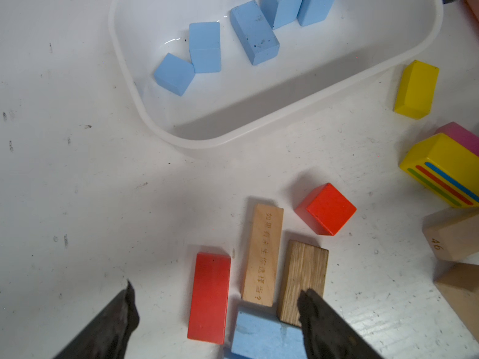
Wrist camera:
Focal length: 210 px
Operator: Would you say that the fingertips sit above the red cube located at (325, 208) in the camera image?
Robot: no
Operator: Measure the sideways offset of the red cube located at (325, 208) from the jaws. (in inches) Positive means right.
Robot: 3.4
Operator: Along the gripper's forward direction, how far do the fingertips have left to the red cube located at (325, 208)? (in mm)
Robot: 75
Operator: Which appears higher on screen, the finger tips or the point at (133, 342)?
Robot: the finger tips
